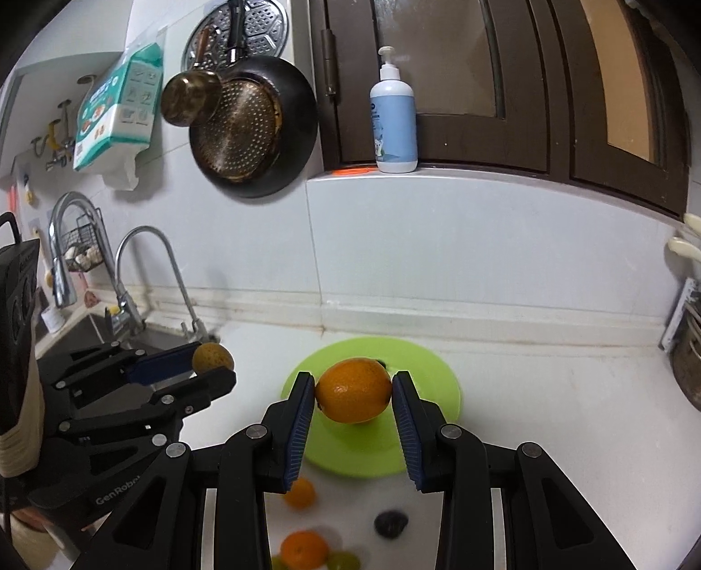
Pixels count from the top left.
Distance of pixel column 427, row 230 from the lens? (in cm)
36.3 cm.
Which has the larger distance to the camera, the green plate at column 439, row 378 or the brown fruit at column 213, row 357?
The green plate.
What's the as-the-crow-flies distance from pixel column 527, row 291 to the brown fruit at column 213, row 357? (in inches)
16.1 in.
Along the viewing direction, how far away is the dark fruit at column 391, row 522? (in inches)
6.5 in.
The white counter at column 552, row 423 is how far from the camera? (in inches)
9.5 in.
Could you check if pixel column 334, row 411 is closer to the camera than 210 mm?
Yes.
